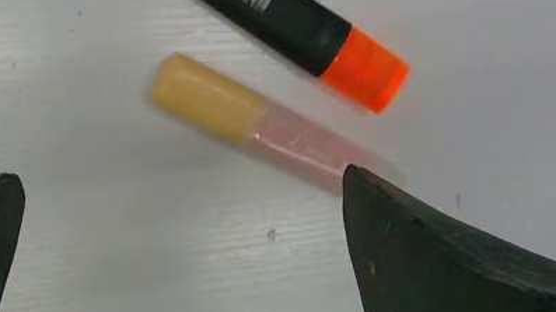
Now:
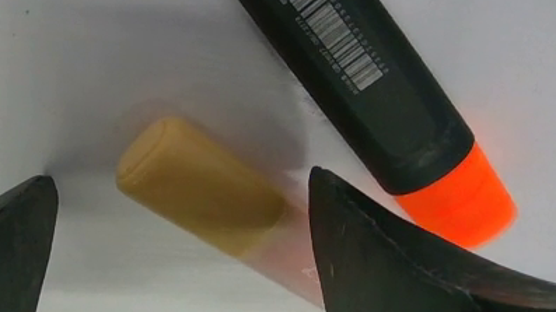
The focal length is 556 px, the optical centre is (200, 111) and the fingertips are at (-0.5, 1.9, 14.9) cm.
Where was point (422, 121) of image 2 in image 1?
[309, 16]
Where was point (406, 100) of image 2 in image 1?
[293, 6]
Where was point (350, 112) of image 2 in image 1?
[264, 25]
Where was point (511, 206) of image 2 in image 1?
[402, 64]
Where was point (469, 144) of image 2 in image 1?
[347, 24]
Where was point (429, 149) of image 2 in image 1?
[322, 33]
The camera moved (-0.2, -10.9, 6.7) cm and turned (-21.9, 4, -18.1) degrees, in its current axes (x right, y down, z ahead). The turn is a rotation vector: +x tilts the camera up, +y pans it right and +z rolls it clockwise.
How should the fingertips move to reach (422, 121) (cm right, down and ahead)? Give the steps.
Same point in image 1: (309, 16)
Lens distortion: small
Corrected for the turn = (309, 16) rotated by (21.9, -4, 18.1) degrees = (345, -183)
Disparity in y = -183 − 121 = -304 px
Pixels from centre = -183 − 111 = -294 px
Depth = (focal length × move down − pixels from centre × move ahead) / disparity = (556 × (-10.9) − (-294) × 6.7) / (-304) = (-6060.4 − (-1969.8)) / (-304) = -4090.6 / (-304) = 13.5 cm
Right of the camera = (x − centre x) × depth / focal length = (422 − 200) × 13.5 / 556 = 5.4 cm
Down from the camera = (y − centre y) × depth / focal length = (121 − 111) × 13.5 / 556 = 0.2 cm
From the fingertips = (right, down, depth) − fingertips = (5.4, 0.2, 13.5) − (-0.5, 1.9, 14.9) = (5.9, -1.7, -1.4) cm
Between the fingers? no
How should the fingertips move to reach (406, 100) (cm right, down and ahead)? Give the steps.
Same point in image 1: (293, 6)
Lens distortion: small
Corrected for the turn = (293, 6) rotated by (21.9, -4, 18.1) degrees = (333, -202)
Disparity in y = -202 − 100 = -302 px
Pixels from centre = -202 − 111 = -313 px
Depth = (focal length × move down − pixels from centre × move ahead) / disparity = (556 × (-10.9) − (-313) × 6.7) / (-302) = (-6060.4 − (-2097.1)) / (-302) = -3963.3 / (-302) = 13.1 cm
Right of the camera = (x − centre x) × depth / focal length = (406 − 200) × 13.1 / 556 = 4.9 cm
Down from the camera = (y − centre y) × depth / focal length = (100 − 111) × 13.1 / 556 = -0.3 cm
From the fingertips = (right, down, depth) − fingertips = (4.9, -0.3, 13.1) − (-0.5, 1.9, 14.9) = (5.4, -2.2, -1.8) cm
Between the fingers? no
